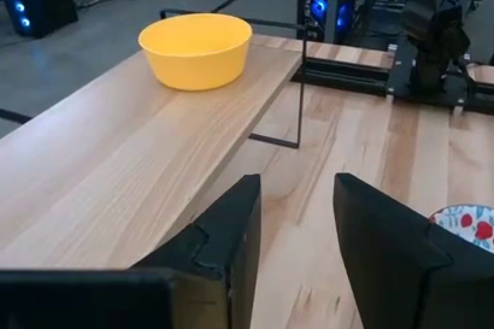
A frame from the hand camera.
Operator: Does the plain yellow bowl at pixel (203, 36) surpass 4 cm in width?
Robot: yes
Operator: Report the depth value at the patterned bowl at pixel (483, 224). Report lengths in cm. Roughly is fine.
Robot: approximately 39 cm
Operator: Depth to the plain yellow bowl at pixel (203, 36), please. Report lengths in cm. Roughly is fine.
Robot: approximately 44 cm
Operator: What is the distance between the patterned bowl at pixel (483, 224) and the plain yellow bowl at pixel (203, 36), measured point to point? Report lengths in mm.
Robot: approximately 354 mm
